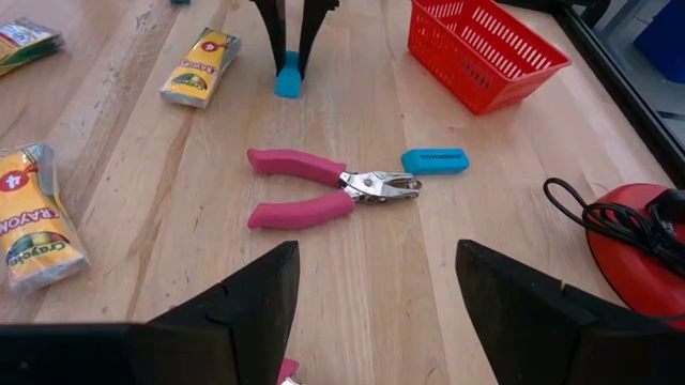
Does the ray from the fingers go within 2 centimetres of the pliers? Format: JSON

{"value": false}

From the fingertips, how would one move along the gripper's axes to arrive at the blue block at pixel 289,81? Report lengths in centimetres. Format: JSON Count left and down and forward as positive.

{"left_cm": 6.1, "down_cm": -4.2, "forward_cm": 23.9}

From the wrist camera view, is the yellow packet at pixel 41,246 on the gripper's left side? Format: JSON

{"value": true}

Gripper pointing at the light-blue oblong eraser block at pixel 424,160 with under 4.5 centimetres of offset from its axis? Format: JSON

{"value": false}

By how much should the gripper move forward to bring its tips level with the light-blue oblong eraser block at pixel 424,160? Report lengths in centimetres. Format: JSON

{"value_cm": 19.0}

